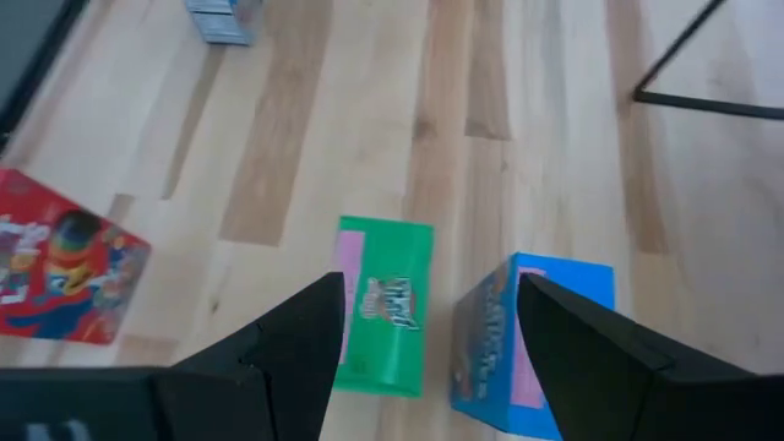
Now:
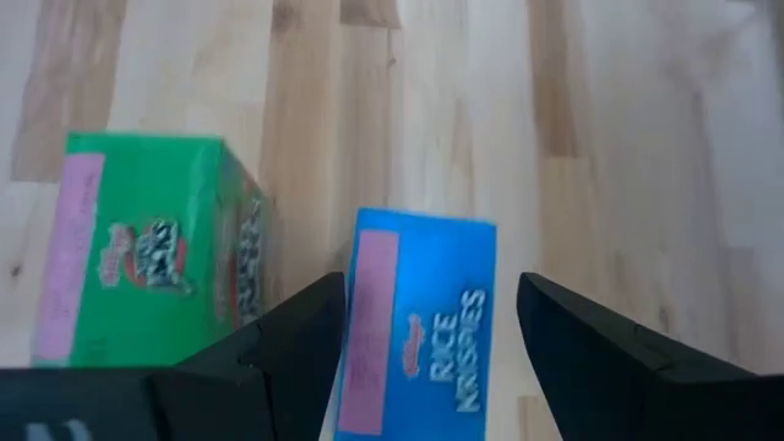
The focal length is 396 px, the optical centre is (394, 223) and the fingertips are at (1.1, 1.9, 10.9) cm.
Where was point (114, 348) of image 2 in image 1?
[370, 363]
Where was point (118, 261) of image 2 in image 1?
[373, 302]
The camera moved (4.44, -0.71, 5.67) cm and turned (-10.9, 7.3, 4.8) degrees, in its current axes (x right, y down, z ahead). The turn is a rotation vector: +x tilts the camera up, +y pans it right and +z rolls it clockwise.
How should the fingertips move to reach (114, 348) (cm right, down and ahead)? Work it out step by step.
Match in image 1: (370, 363)
Lens distortion: small
Without the rotation = (370, 363) rotated by (10.9, -7.3, -4.8) degrees = (329, 288)
Disparity in x = 329 − 114 = 215 px
Pixels from centre = 329 − 394 = -65 px
Depth = (focal length × move right − pixels from centre × move ahead) ÷ disparity = (396 × 4.44 − (-65) × 5.67) ÷ 215 = (1758.24 − (-368.55)) ÷ 215 = 2126.79 ÷ 215 = 9.9 cm
Right of the camera = (x − centre x) × depth ÷ focal length = (114 − 394) × 9.9 ÷ 396 = -7.0 cm
Down from the camera = (y − centre y) × depth ÷ focal length = (348 − 223) × 9.9 ÷ 396 = 3.1 cm
Offset = (right, down, depth) − fingertips = (-7.0, 3.1, 9.9) − (1.1, 1.9, 10.9) = (-8.1, 1.2, -1.0) cm
Is that point where the fingertips would close? no
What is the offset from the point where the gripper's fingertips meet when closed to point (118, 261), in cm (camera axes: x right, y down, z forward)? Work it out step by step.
Match in image 1: (373, 302)
Lens distortion: small
Without the rotation = (373, 302) rotated by (10.9, -7.3, -4.8) degrees = (326, 230)
Disparity in x = 326 − 118 = 208 px
Pixels from centre = 326 − 394 = -68 px
Depth = (focal length × move right − pixels from centre × move ahead) ÷ disparity = (396 × 4.44 − (-68) × 5.67) ÷ 208 = (1758.24 − (-385.56)) ÷ 208 = 2143.8 ÷ 208 = 10.3 cm
Right of the camera = (x − centre x) × depth ÷ focal length = (118 − 394) × 10.3 ÷ 396 = -7.2 cm
Down from the camera = (y − centre y) × depth ÷ focal length = (261 − 223) × 10.3 ÷ 396 = 1.0 cm
Offset = (right, down, depth) − fingertips = (-7.2, 1.0, 10.3) − (1.1, 1.9, 10.9) = (-8.3, -0.9, -0.6) cm
Is that point where the fingertips would close? no
